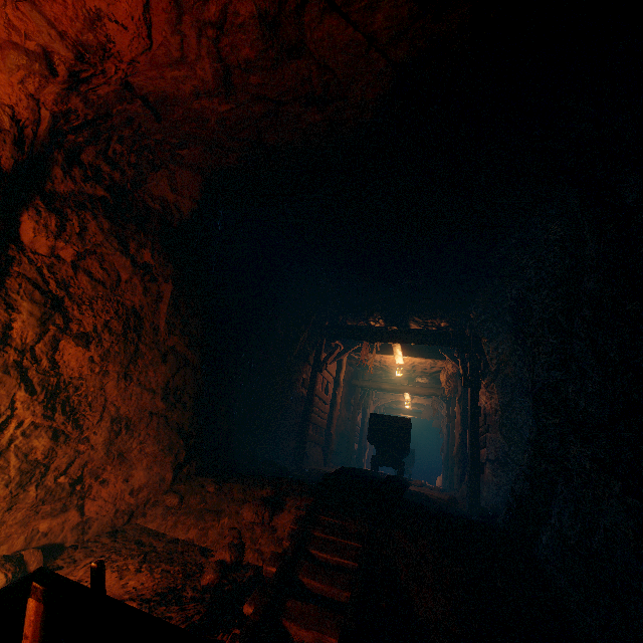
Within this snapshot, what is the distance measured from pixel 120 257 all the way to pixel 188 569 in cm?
343

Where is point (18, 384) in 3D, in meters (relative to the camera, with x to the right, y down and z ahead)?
(-2.90, 0.60, 3.07)

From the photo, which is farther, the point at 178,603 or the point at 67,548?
the point at 67,548

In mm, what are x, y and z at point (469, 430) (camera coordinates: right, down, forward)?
(3482, 2562, 7555)

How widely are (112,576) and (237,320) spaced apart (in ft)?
12.9

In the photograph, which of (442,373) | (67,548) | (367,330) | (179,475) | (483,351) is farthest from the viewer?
(442,373)

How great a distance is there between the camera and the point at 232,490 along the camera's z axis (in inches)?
162

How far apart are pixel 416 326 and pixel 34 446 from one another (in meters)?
8.54

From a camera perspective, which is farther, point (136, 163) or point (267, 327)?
point (267, 327)

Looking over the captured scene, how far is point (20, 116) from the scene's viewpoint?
7.68 feet

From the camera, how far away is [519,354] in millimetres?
5629

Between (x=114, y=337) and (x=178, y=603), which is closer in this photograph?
(x=178, y=603)

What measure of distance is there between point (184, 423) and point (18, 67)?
4000 mm

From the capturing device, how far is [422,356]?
35.8 ft

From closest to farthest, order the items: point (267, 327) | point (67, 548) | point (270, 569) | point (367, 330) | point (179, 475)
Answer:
point (270, 569), point (67, 548), point (179, 475), point (267, 327), point (367, 330)

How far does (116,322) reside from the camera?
3.79 meters

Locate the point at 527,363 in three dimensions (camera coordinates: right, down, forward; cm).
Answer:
(331, 67, 516)

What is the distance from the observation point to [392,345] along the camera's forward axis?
10.1 meters

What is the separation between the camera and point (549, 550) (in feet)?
10.1

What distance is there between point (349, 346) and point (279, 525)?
791 centimetres

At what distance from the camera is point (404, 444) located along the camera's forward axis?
7832mm

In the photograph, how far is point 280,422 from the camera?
9250 millimetres

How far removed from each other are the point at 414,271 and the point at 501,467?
5196mm
